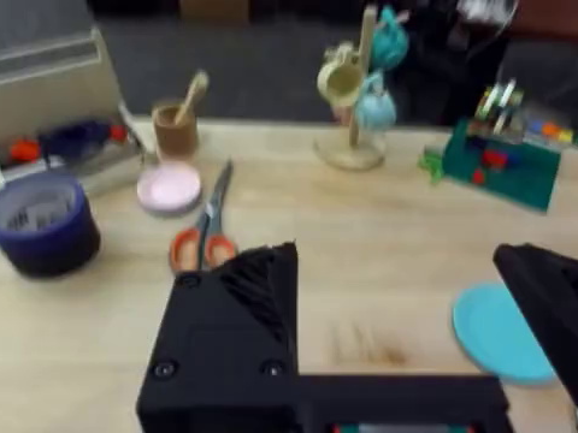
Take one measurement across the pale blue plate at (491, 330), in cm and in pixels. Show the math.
True size ≈ 10.6 cm
Opposite edges: (468, 289), (522, 383)
Size in the image = √((522 - 468)² + (383 - 289)²) = 108 px
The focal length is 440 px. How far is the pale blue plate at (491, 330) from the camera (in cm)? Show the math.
Depth = focal length · true size / size in the image = 440 · 10.6 / 108 = 43.2 cm
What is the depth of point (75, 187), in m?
0.472
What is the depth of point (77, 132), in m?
0.582
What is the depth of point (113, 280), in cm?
47.8
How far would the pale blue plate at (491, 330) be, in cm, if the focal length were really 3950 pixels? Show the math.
Depth = focal length · true size / size in the image = 3950 · 10.6 / 108 = 387.7 cm
